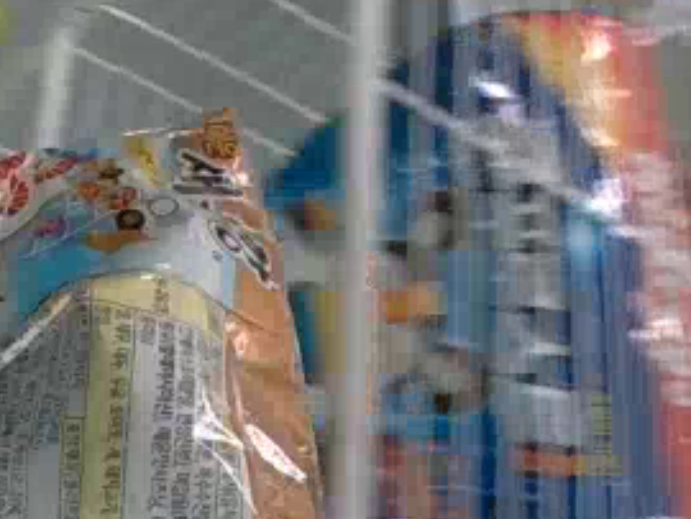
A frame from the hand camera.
The spot at pixel [492, 499] is how far from the camera? Tell me briefly. About 0.446 m from the camera.
Which is closer to the camera if you compare the spot at pixel [142, 430] and the spot at pixel [464, 3]? Answer in a sentence. The spot at pixel [142, 430] is nearer.
What's the z-distance of the spot at pixel [577, 290] from the camera? Answer in a sentence. It's about 0.475 m away.
Depth to the spot at pixel [610, 510], please. Tell me briefly. 0.449 m, roughly.
